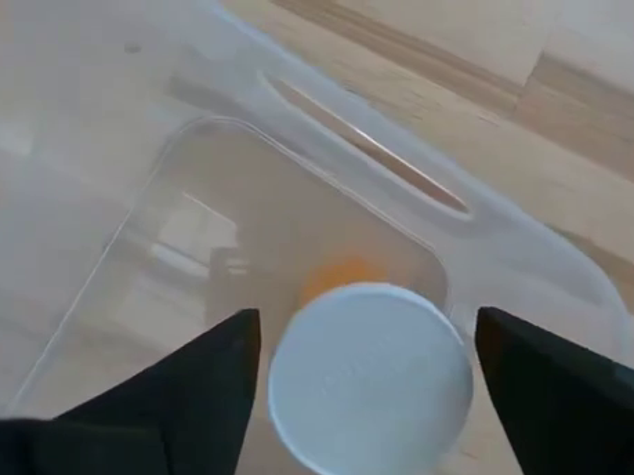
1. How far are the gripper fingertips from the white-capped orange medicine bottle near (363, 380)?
0.6 inches
